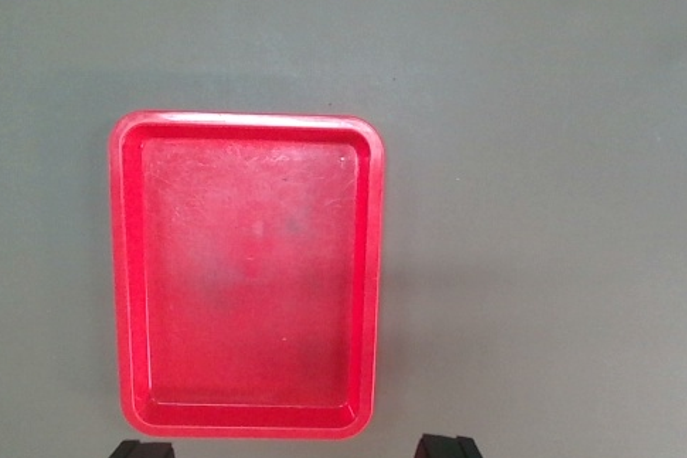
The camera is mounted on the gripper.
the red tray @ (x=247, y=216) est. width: 263 mm
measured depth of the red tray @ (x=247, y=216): 566 mm
